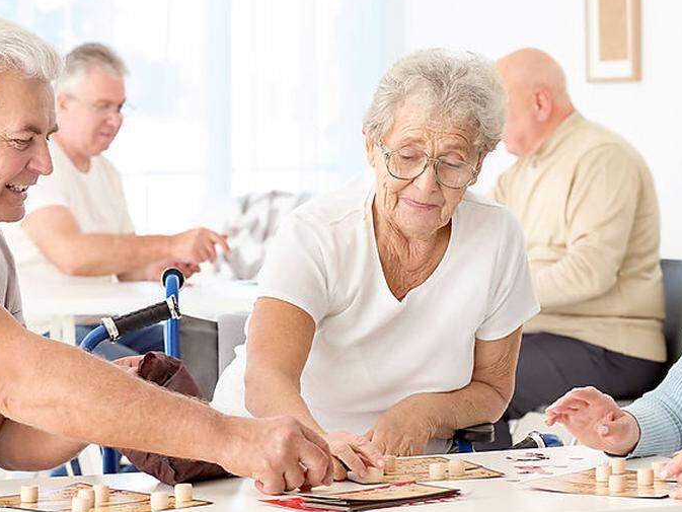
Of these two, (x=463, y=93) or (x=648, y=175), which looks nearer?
(x=463, y=93)

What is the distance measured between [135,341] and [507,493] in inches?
110

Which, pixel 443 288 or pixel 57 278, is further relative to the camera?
pixel 57 278

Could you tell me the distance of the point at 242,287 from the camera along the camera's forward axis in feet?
14.9

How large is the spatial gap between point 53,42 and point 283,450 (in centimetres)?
473

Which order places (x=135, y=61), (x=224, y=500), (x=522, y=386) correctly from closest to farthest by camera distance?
1. (x=224, y=500)
2. (x=522, y=386)
3. (x=135, y=61)

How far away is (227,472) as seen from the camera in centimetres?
211

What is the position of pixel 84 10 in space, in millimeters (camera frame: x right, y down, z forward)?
(-1031, -986, 6493)

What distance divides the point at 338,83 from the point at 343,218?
4.55 metres

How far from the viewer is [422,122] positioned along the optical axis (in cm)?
257

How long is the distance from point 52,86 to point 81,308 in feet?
6.20

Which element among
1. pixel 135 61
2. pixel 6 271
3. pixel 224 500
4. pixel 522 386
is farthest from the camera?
pixel 135 61

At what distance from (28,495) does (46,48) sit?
647mm

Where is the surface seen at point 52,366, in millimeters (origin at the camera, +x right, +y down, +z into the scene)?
(-346, 132, 1930)

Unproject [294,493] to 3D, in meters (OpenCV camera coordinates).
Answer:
(-0.06, 0.29, 1.98)

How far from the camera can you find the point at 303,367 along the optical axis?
2588 millimetres

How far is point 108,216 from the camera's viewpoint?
4829 mm

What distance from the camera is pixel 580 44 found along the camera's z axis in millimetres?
6298

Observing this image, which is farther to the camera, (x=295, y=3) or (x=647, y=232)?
(x=295, y=3)

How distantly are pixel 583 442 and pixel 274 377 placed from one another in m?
0.48

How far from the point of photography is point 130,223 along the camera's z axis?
498 cm

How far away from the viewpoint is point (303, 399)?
8.30ft

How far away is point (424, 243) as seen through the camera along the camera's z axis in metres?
2.70
